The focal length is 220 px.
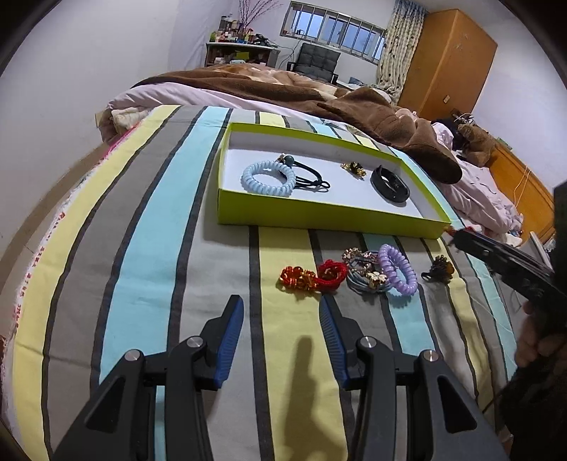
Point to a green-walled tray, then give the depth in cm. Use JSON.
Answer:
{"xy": [319, 216], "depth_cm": 18.0}

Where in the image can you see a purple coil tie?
[397,270]

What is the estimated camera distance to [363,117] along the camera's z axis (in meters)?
0.615

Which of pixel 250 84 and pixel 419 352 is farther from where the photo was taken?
pixel 250 84

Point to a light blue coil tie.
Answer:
[268, 177]

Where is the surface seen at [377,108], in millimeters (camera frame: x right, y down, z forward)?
(358, -499, 631)

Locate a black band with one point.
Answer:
(390, 184)

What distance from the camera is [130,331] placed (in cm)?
10.3

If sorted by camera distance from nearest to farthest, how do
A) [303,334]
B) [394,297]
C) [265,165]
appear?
[303,334] < [394,297] < [265,165]

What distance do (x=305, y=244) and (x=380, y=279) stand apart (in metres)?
0.068

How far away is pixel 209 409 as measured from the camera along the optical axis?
0.295 feet

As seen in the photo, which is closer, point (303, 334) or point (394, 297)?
point (303, 334)

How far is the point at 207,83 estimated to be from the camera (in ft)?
1.721

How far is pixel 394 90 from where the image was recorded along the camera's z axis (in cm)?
176.8

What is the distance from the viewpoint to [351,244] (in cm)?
19.6

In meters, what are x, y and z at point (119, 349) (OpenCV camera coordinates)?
(-0.097, 0.063, 0.094)

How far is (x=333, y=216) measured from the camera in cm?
18.2

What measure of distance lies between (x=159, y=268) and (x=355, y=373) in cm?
13.5

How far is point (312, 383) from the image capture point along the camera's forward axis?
0.112m

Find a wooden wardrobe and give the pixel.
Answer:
[450, 60]

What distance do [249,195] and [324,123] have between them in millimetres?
502

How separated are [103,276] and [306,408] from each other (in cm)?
16.1

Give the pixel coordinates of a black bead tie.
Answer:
(312,177)
